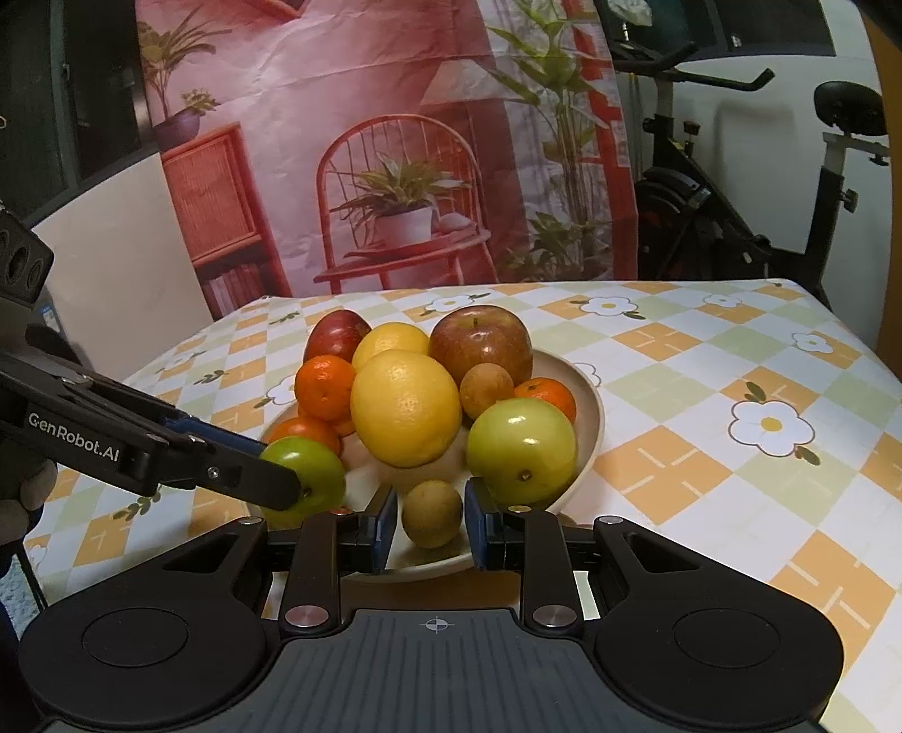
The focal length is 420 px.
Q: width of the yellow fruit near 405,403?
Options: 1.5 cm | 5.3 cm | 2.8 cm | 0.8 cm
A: 5.3 cm
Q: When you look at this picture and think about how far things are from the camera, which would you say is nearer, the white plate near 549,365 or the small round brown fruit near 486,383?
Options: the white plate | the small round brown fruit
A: the small round brown fruit
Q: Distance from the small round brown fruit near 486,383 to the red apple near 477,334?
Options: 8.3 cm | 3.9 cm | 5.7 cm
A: 3.9 cm
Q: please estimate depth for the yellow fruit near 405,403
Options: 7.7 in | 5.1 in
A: 7.7 in
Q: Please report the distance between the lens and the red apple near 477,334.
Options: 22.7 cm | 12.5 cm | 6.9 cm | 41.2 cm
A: 22.7 cm
